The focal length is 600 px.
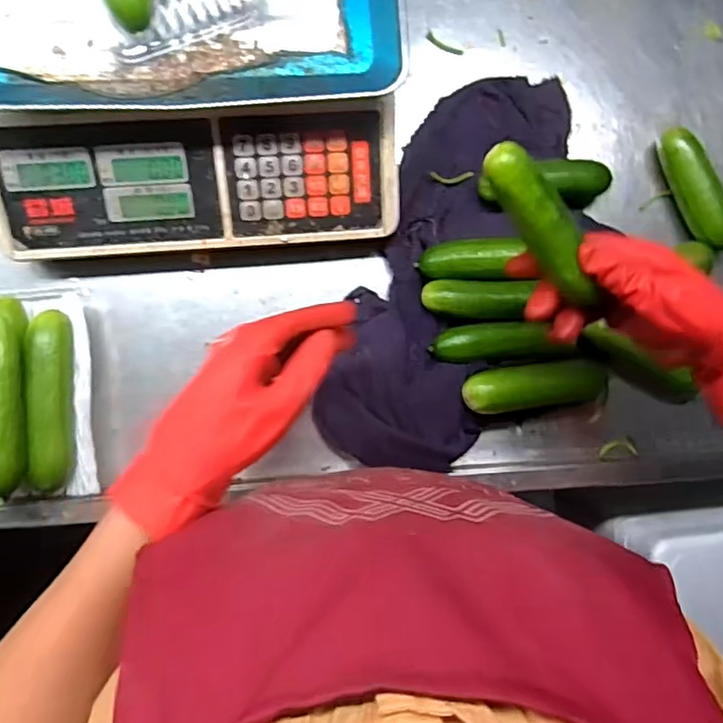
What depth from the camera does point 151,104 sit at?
0.409m

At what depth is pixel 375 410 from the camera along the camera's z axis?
19.16 inches

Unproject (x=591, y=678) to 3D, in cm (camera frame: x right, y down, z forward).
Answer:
(8.6, 11.7, 23.5)

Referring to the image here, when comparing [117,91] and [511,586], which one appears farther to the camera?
[117,91]

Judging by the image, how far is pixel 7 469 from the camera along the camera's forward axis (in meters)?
0.437

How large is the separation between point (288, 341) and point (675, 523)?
0.410 m

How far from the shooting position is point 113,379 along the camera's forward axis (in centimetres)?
54.2

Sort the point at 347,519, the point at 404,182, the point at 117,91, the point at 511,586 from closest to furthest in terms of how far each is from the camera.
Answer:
the point at 511,586, the point at 347,519, the point at 117,91, the point at 404,182

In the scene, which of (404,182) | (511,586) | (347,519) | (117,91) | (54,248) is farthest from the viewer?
(404,182)

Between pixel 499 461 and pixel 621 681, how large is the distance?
0.995 ft

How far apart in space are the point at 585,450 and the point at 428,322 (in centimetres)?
18.2

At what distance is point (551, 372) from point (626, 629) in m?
0.274

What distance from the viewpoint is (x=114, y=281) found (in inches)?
20.33

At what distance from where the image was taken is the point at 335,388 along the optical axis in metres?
0.508

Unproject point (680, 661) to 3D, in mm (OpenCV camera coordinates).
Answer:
(126, 117, 248)

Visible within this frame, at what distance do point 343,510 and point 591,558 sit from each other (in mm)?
127

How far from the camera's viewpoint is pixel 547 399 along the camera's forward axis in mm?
501

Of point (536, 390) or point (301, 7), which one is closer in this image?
point (301, 7)

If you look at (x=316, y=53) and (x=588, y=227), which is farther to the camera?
(x=588, y=227)

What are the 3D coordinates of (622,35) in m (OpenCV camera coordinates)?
(0.248, -0.309, 0.540)

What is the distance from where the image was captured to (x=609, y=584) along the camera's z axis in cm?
27.9

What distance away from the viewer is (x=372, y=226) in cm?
48.8

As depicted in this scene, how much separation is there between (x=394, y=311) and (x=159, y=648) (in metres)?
0.316
